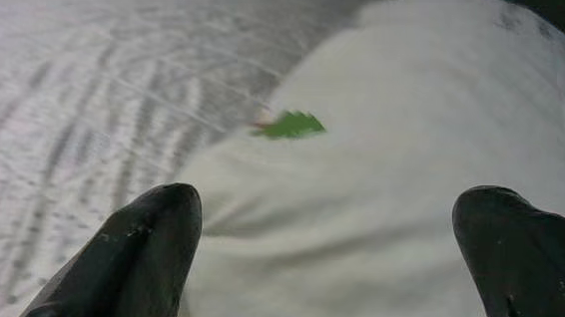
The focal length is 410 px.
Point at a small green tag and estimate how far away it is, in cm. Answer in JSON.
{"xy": [292, 125], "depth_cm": 27.4}
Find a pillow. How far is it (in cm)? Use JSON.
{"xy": [401, 241], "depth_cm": 20.9}
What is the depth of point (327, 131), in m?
0.261
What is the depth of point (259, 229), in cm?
22.8
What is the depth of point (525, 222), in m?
0.075
